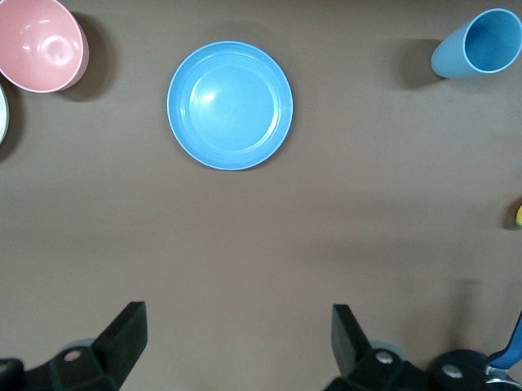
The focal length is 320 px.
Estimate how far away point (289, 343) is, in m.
0.607
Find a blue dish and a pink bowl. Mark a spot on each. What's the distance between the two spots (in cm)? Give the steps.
Blue dish: pixel (231, 103), depth ≈ 51.3 cm
Pink bowl: pixel (44, 48), depth ≈ 49.0 cm
Difference in the image plane ≈ 30.2 cm
Depth difference = 51.3 - 49.0 = 2.3 cm
Straight-line distance = sqrt(difference in the image plane^2 + depth difference^2) = sqrt(30.2^2 + 2.3^2) = 30.3 cm
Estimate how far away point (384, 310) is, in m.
0.594
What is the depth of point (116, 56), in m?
0.504
